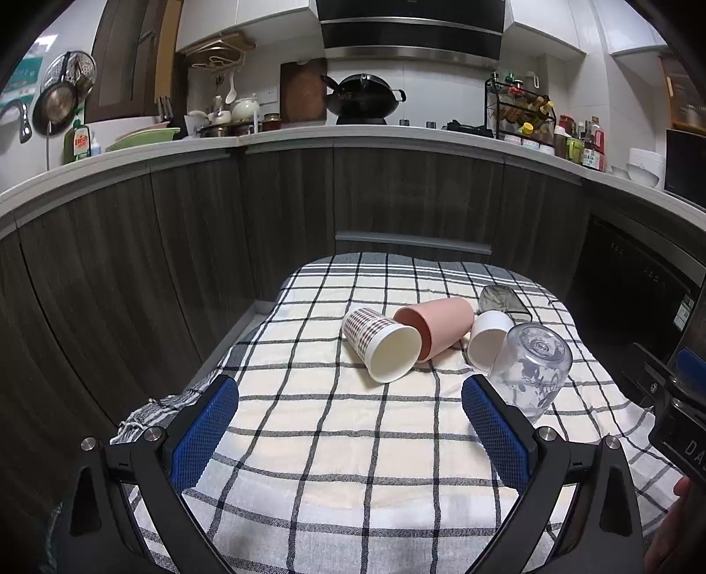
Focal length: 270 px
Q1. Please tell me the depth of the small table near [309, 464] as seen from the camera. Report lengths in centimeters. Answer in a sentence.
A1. The small table near [309, 464] sits 21.9 centimeters from the camera.

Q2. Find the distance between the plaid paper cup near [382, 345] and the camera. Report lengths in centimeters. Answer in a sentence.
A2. The camera sees the plaid paper cup near [382, 345] at a depth of 28.9 centimeters.

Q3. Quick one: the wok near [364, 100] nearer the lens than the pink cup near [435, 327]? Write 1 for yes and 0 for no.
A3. 0

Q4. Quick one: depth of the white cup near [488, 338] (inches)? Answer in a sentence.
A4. The white cup near [488, 338] sits 12.1 inches from the camera.

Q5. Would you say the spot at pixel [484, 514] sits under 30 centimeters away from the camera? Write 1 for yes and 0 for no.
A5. 1

